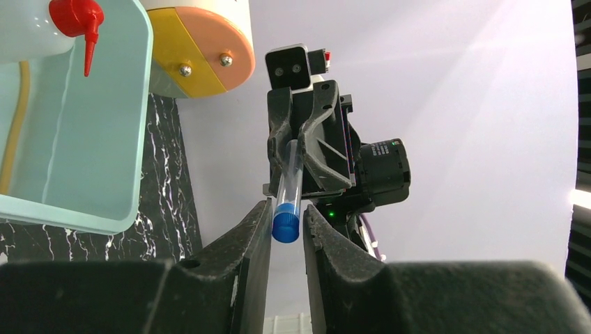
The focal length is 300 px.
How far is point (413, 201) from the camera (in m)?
0.790
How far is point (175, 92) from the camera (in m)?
0.593
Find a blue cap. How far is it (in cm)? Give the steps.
Pixel: (286, 219)
Edges: (285, 203), (285, 242)
Size in the image = 242 - 203 = 39 px
Actual size ~ 1.8 cm
Distance = focal length * actual size / size in the image = 300 * 1.8 / 39 = 13.8 cm
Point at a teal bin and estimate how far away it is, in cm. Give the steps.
Pixel: (77, 166)
Edges: (26, 108), (145, 119)
Size in the image = sqrt((145 - 26)**2 + (119 - 108)**2) = 120 px
Actual size ~ 14.8 cm
Distance = focal length * actual size / size in the image = 300 * 14.8 / 120 = 37.0 cm
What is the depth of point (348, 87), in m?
0.758
